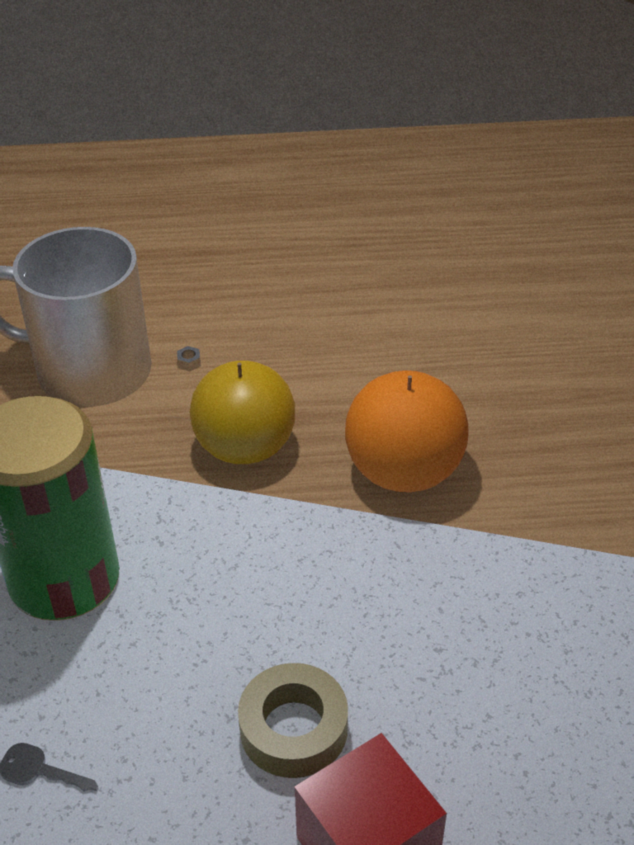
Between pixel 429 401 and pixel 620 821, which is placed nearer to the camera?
pixel 620 821

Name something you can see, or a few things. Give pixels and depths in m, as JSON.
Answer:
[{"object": "can", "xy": [53, 511], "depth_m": 0.603}, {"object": "nut", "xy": [186, 359], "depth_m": 0.822}]

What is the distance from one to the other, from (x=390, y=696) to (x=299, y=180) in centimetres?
52.2

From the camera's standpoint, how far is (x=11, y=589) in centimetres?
65.9

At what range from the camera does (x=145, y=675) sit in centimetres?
64.2

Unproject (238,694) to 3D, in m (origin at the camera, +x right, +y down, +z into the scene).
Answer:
(-0.043, 0.148, 0.632)

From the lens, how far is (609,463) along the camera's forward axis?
0.757m

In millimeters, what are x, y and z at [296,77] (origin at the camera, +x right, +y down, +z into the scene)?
(-54, -920, 3084)

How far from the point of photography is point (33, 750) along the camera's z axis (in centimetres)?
60.5

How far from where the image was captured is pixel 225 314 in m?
0.872

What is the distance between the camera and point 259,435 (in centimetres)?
72.1

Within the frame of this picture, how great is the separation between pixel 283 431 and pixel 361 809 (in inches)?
10.57

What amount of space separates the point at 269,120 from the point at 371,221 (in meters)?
2.057

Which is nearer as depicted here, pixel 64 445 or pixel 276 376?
pixel 64 445

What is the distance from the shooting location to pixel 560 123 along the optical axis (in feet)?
3.511

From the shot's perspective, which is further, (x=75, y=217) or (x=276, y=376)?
(x=75, y=217)

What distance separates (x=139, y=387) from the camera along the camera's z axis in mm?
813

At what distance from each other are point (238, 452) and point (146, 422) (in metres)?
0.093
